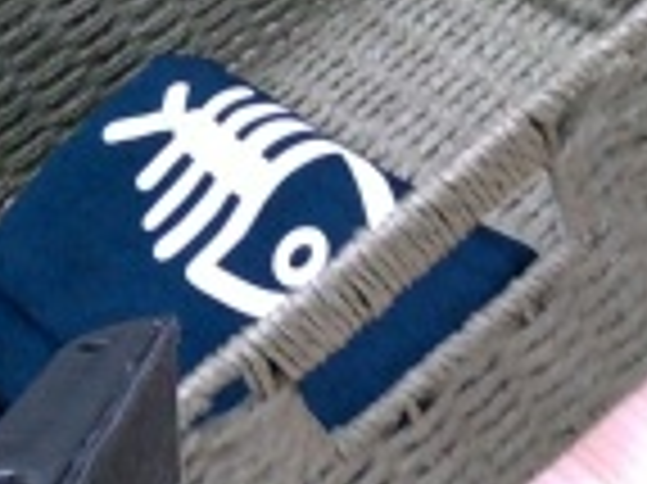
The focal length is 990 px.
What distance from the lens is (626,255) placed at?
0.269 m

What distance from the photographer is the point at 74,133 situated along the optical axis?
40.9 centimetres

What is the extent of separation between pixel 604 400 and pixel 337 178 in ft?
0.371

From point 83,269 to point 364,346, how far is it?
12.5cm

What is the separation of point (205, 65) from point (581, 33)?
0.158 m

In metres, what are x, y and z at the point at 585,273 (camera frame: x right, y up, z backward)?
(0.071, -0.009, -0.263)

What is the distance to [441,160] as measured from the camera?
1.309 ft

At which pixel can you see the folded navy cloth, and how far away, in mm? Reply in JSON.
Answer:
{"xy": [147, 255], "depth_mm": 356}

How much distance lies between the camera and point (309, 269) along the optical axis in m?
0.322

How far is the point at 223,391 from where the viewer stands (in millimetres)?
216

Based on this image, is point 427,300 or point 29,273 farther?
point 29,273

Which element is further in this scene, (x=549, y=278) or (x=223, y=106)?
(x=223, y=106)

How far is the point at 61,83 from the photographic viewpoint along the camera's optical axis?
434 mm

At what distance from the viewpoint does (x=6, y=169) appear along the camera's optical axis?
0.438m

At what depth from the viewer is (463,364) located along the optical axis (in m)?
0.253

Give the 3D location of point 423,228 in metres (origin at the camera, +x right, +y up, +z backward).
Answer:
(0.023, 0.003, -0.222)

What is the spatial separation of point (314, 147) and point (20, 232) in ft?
0.403

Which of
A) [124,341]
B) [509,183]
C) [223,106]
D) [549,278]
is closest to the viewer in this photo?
[124,341]
